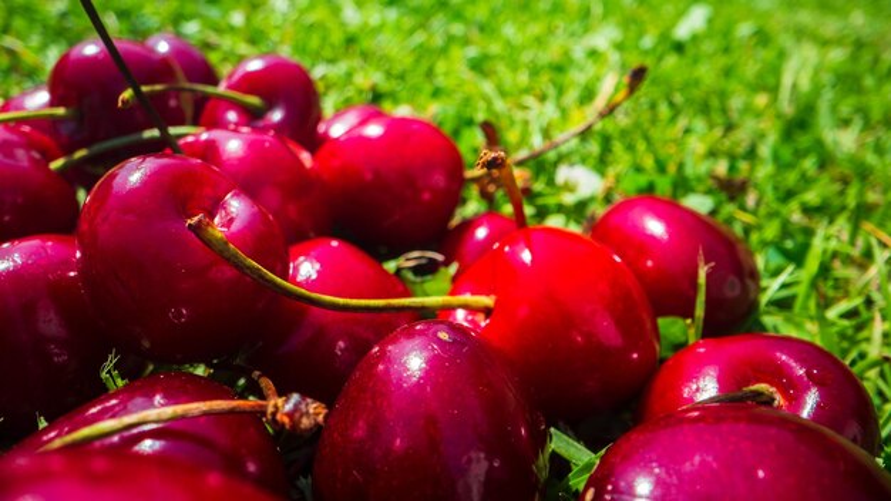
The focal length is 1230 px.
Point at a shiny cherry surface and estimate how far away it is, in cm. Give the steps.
Location: (773, 369)
Edge pixels: (662, 366), (870, 400)
Apparent size = sqrt((870 - 662)^2 + (400 - 366)^2) = 211 px
Real size: about 2.4 cm
Distance = focal length * real size / apparent size = 1230 * 2.4 / 211 = 14.0 cm
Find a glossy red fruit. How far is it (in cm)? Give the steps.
Location: (175, 436)
Edge pixels: (22, 441), (275, 447)
Apparent size = sqrt((275 - 22)^2 + (447 - 441)^2) = 253 px
Real size: about 2.5 cm
Distance = focal length * real size / apparent size = 1230 * 2.5 / 253 = 12.2 cm
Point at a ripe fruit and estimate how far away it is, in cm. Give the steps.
Location: (171, 259)
Edge pixels: (120, 164), (228, 353)
Apparent size = sqrt((228 - 120)^2 + (353 - 164)^2) = 218 px
Real size: about 2.4 cm
Distance = focal length * real size / apparent size = 1230 * 2.4 / 218 = 13.5 cm
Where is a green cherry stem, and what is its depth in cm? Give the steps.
Location: (318, 299)
Edge pixels: (187, 225), (491, 308)
Apparent size = sqrt((491 - 187)^2 + (308 - 225)^2) = 315 px
Real size: about 3.3 cm
Distance = focal length * real size / apparent size = 1230 * 3.3 / 315 = 12.9 cm
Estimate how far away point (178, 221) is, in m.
0.134
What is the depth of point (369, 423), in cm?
12.4
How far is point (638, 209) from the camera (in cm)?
17.4
